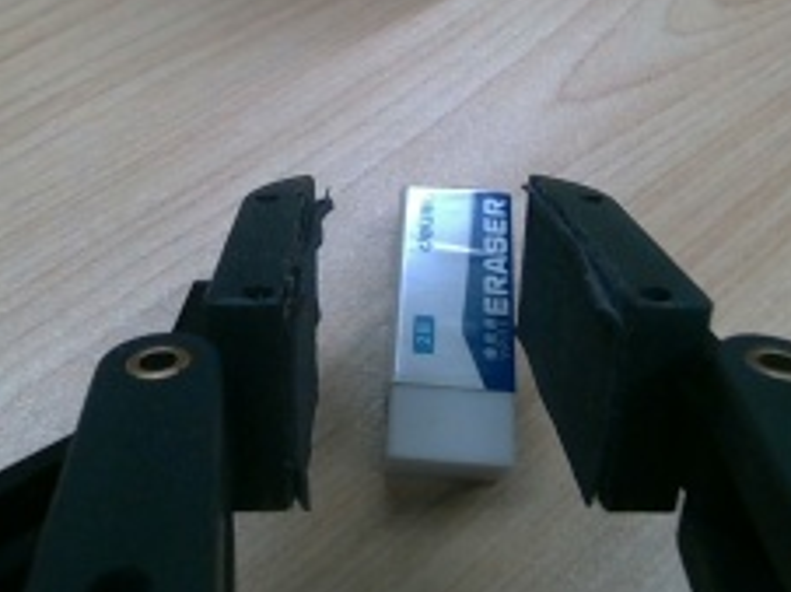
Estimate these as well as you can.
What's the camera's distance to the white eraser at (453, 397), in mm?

91 mm.

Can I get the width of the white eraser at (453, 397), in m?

0.014 m.

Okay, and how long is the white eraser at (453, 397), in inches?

1.5 in.

